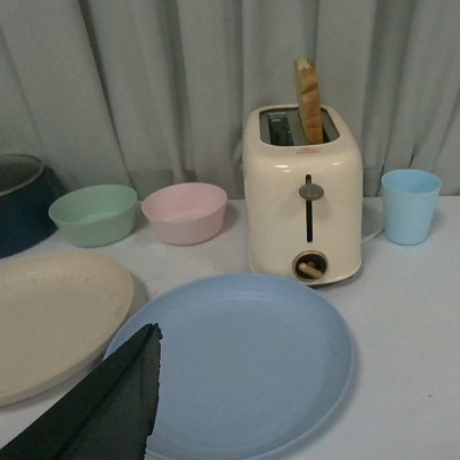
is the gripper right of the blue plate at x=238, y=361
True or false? True
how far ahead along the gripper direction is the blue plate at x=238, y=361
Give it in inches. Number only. 9.0
